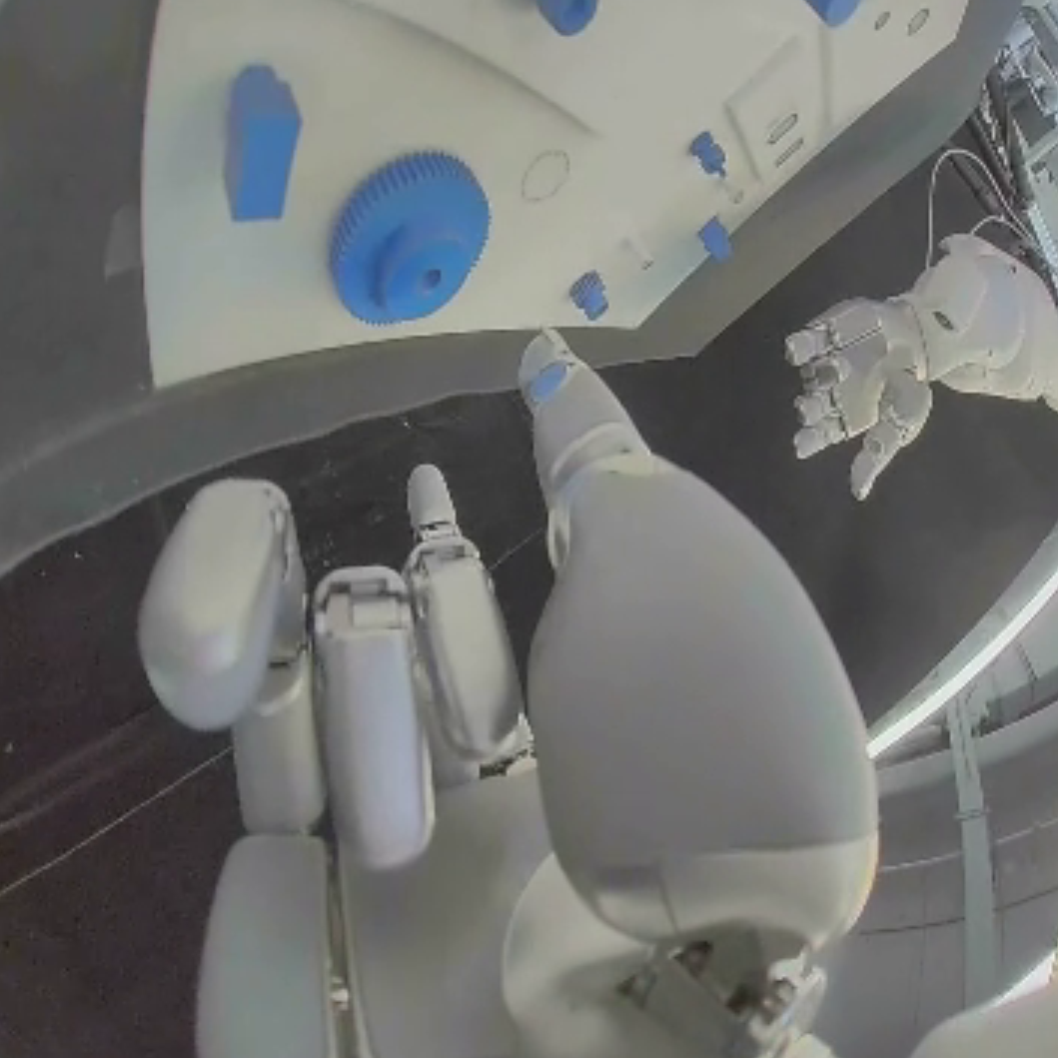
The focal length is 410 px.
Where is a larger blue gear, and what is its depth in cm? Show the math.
Location: (412, 232)
Edge pixels: (409, 157), (409, 319)
Size in pixels = 319 - 157 = 162 px
True size ≈ 4.8 cm
Depth = focal length · true size / size in pixels = 410 · 4.8 / 162 = 12.1 cm
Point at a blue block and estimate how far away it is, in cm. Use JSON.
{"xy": [253, 142], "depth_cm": 5.3}
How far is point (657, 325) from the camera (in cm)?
45.9
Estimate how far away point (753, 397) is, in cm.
95.4
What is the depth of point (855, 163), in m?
0.286
